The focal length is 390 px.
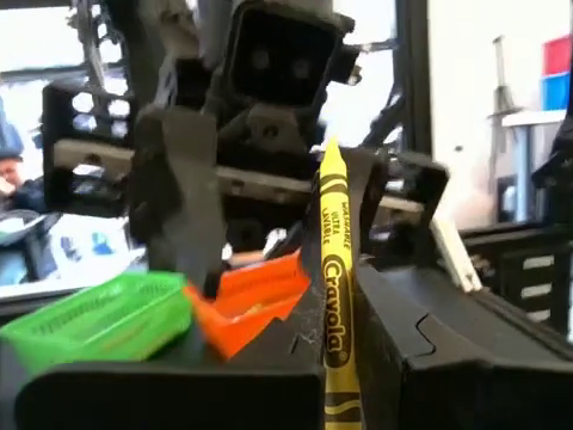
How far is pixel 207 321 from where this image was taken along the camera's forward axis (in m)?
0.34

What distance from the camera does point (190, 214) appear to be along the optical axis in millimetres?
127

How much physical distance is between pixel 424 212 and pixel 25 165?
265.2 cm

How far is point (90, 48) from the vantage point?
0.86 metres

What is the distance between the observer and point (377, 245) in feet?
0.68

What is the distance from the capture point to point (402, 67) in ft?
1.62

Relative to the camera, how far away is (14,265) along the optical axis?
1.90 meters

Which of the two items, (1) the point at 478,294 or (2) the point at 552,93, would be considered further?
(2) the point at 552,93

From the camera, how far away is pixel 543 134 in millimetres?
2657

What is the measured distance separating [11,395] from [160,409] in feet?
1.34

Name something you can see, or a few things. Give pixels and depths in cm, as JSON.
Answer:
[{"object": "yellow wax crayon", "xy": [333, 298], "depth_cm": 10.2}]

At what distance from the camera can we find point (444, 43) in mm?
2997

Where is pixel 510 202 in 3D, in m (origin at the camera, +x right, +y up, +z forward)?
(1.684, 0.094, 2.891)

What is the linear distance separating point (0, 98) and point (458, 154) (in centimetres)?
352.0

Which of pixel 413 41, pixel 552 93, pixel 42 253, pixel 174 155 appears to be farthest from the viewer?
pixel 552 93

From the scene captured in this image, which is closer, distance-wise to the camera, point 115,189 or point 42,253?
point 115,189

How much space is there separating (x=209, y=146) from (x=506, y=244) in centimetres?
54.5

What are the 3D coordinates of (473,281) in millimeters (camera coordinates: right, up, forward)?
(221, -78, 454)
